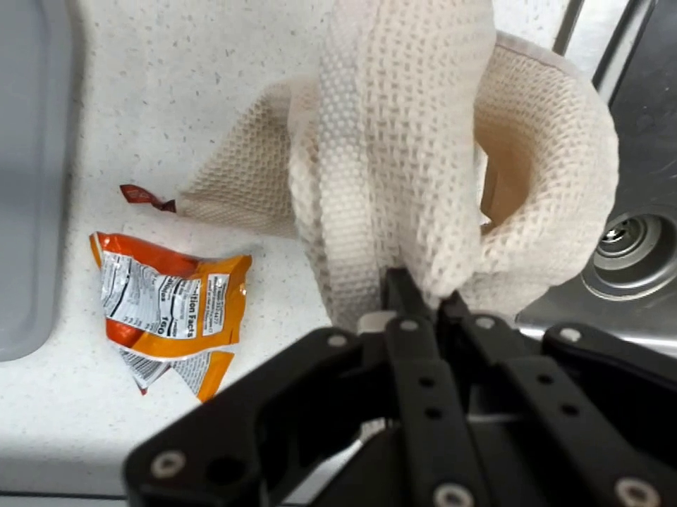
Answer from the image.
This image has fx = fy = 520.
### What distance is point (630, 94) from the camera at? Give it in cm.
35.5cm

### How far into the scene is the draped beige woven-fabric cloth at (427, 155), counting from the camera? Give it in cm. If something is missing from the image, reply 'not visible'.
14.8cm

